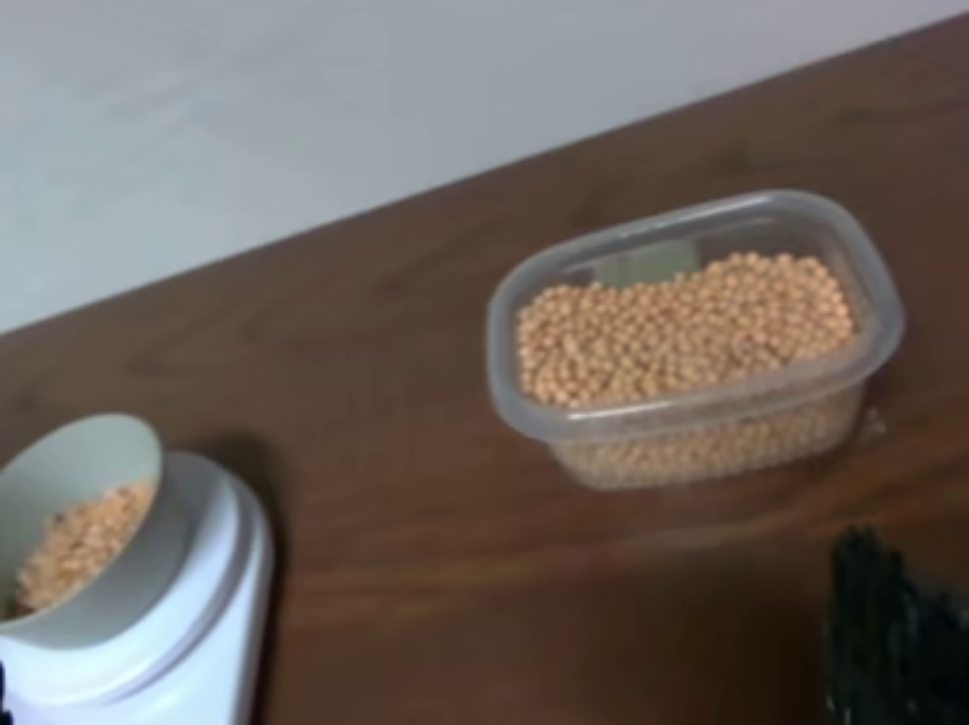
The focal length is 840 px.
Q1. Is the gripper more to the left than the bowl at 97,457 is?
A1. Nope

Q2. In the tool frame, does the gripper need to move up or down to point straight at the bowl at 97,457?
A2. Down

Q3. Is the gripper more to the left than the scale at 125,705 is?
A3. Nope

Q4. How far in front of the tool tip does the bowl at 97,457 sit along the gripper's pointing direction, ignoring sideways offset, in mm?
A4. 309 mm

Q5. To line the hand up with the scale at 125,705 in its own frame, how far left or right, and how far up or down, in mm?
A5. Left 117 mm and down 232 mm

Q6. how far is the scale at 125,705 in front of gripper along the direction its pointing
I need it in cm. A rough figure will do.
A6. 21 cm

